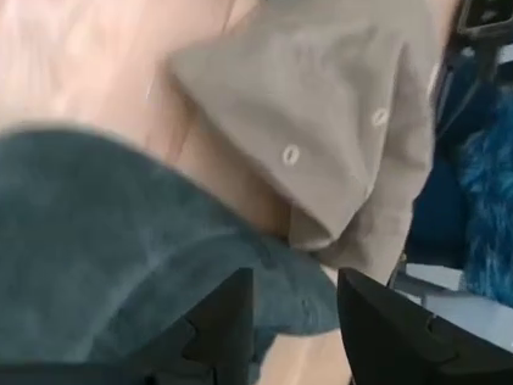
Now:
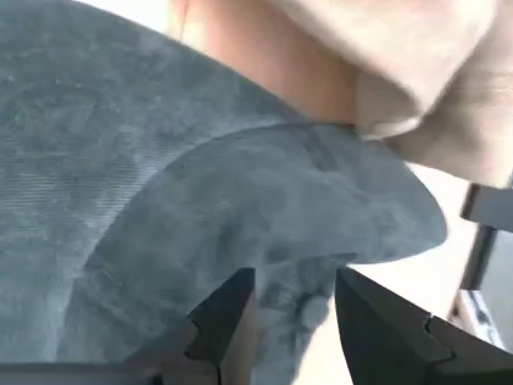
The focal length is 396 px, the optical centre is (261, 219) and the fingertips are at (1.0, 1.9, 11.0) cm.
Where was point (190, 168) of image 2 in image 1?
[182, 261]
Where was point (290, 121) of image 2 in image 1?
[247, 232]
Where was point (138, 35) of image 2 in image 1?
[150, 167]
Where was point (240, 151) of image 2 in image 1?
[215, 251]
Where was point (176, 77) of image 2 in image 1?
[173, 196]
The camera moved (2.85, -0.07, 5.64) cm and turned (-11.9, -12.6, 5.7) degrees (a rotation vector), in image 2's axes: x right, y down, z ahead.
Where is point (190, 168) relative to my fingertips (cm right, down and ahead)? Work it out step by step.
In image 1: (182, 261)
Lens distortion: small
With the camera's turn undone = (182, 261) rotated by (11.9, 12.6, -5.7) degrees = (271, 181)
Parallax in x = 271 - 190 = 81 px
Pixels from centre = 271 - 261 = 10 px
Depth = (focal length * move right - pixels from centre * move ahead) / parallax = (396 * 2.85 - 10 * 5.64) / 81 = (1128.6 - 56.4) / 81 = 1072.2 / 81 = 13.2 cm
Right of the camera = (x - centre x) * depth / focal length = (190 - 261) * 13.2 / 396 = -2.4 cm
Down from the camera = (y - centre y) * depth / focal length = (168 - 219) * 13.2 / 396 = -1.7 cm
From the fingertips = (right, down, depth) - fingertips = (-2.4, -1.7, 13.2) - (1.0, 1.9, 11.0) = (-3.4, -3.6, 2.2) cm
Between the fingers? no
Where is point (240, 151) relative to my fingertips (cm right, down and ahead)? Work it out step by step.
In image 1: (215, 251)
Lens distortion: small
With the camera's turn undone = (215, 251) rotated by (11.9, 12.6, -5.7) degrees = (302, 168)
Parallax in x = 302 - 240 = 62 px
Pixels from centre = 302 - 261 = 41 px
Depth = (focal length * move right - pixels from centre * move ahead) / parallax = (396 * 2.85 - 41 * 5.64) / 62 = (1128.6 - 231.24) / 62 = 897.36 / 62 = 14.5 cm
Right of the camera = (x - centre x) * depth / focal length = (240 - 261) * 14.5 / 396 = -0.8 cm
Down from the camera = (y - centre y) * depth / focal length = (151 - 219) * 14.5 / 396 = -2.5 cm
From the fingertips = (right, down, depth) - fingertips = (-0.8, -2.5, 14.5) - (1.0, 1.9, 11.0) = (-1.8, -4.4, 3.5) cm
Between the fingers? no
